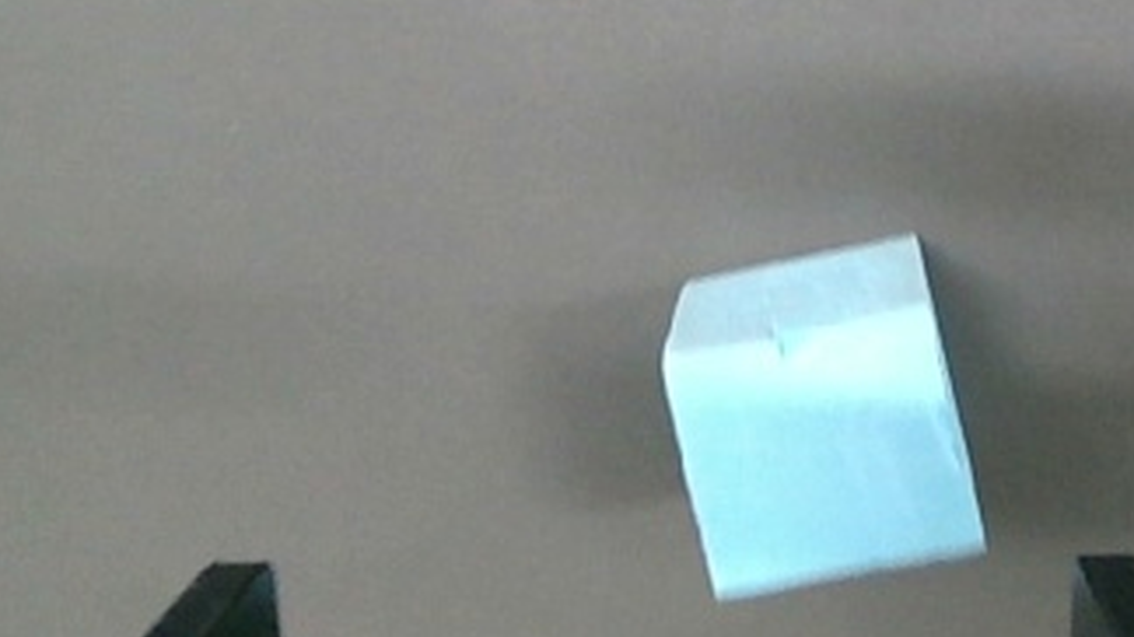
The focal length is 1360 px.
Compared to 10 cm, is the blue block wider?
No

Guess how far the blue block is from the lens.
Approximately 28.7 cm

